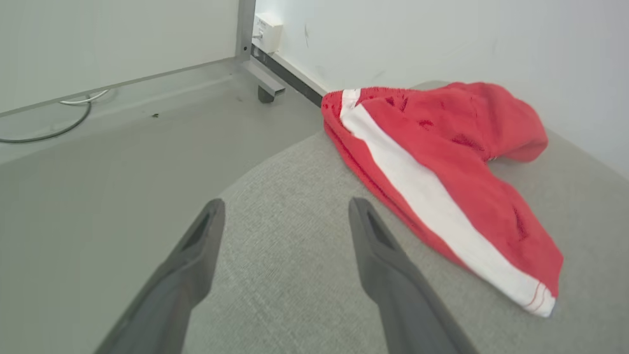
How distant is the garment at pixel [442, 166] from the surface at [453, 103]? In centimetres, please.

Around 8.0 centimetres

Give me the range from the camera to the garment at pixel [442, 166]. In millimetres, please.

Around 274 millimetres

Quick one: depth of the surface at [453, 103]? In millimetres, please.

Around 316 millimetres

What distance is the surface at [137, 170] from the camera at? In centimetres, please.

Around 61.9 centimetres

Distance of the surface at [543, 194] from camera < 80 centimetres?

Yes

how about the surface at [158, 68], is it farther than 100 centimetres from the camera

No

